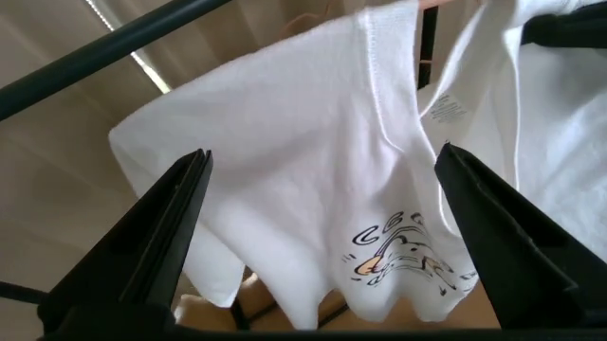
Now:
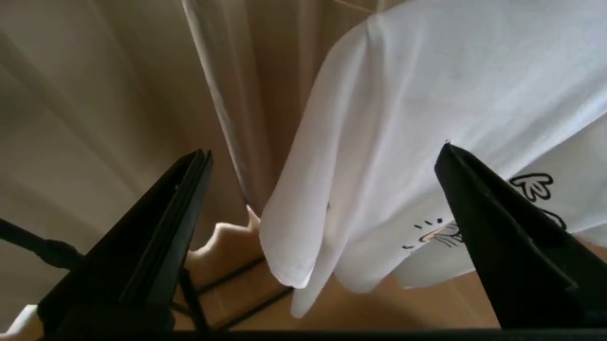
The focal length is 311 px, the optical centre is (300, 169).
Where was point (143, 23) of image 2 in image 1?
[134, 106]
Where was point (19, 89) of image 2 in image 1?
[54, 177]
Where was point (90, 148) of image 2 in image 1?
[121, 209]
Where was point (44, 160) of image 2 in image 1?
[87, 225]
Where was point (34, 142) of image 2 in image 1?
[76, 213]
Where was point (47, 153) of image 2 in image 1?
[89, 220]
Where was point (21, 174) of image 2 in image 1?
[74, 239]
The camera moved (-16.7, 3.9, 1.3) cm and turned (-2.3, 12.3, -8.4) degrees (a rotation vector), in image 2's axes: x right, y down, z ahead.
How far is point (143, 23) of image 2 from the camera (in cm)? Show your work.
Same point in image 1: (134, 106)
Lens distortion: small
Without the rotation = (134, 106) rotated by (2.3, -12.3, 8.4) degrees = (48, 49)
Shift in x = 48 - 143 = -95 px
Pixels from centre = 48 - 300 = -252 px
Depth = (focal length * move right - pixels from centre * move ahead) / shift = (311 * (-16.7) - (-252) * 1.3) / (-95) = (-5193.7 - (-327.6)) / (-95) = -4866.1 / (-95) = 51.2 cm
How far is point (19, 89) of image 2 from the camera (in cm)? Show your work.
Same point in image 1: (54, 177)
Lens distortion: small
Without the rotation = (54, 177) rotated by (2.3, -12.3, 8.4) degrees = (-77, 115)
Shift in x = -77 - 19 = -96 px
Pixels from centre = -77 - 300 = -377 px
Depth = (focal length * move right - pixels from centre * move ahead) / shift = (311 * (-16.7) - (-377) * 1.3) / (-96) = (-5193.7 - (-490.1)) / (-96) = -4703.6 / (-96) = 49.0 cm
